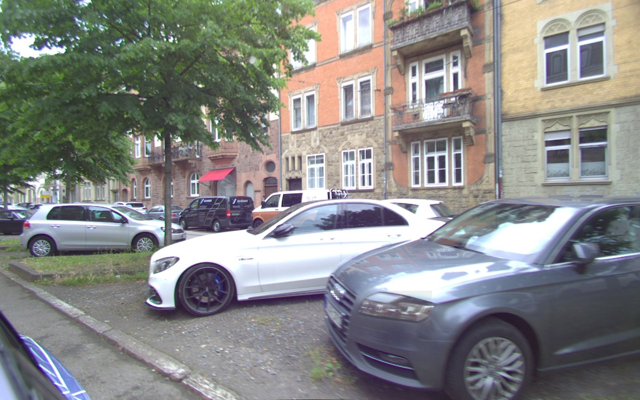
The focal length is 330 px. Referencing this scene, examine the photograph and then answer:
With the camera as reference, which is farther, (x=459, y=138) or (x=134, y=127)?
(x=459, y=138)

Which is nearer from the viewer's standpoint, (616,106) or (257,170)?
(616,106)

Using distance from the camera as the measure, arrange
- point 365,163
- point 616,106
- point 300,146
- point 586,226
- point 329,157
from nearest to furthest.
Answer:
point 586,226, point 616,106, point 365,163, point 329,157, point 300,146

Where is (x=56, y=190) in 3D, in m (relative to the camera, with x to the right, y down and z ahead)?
(-37.16, -1.22, 47.87)

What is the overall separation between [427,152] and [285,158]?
8621mm

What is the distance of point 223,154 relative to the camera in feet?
75.4

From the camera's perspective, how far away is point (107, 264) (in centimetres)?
776

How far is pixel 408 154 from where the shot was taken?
1526 centimetres

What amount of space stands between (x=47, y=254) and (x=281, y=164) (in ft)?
43.1

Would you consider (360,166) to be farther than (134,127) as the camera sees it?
Yes

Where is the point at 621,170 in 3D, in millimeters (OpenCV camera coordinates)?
(10079, -899, 10927)

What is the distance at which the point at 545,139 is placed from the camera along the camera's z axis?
1230 cm

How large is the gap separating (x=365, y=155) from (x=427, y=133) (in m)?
5.47

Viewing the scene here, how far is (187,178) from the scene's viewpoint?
27156 millimetres

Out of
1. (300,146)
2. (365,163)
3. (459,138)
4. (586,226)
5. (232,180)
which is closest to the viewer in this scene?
(586,226)

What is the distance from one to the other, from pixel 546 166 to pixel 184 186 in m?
24.4

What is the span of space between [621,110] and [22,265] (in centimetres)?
1749

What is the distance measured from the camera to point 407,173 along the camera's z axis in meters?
15.3

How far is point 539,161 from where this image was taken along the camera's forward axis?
12.3m

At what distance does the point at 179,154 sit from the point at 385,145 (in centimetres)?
1777

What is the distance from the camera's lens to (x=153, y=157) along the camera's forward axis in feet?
99.7

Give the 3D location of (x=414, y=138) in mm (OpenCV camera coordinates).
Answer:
(4480, -2647, 15001)

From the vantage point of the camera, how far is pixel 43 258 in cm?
865
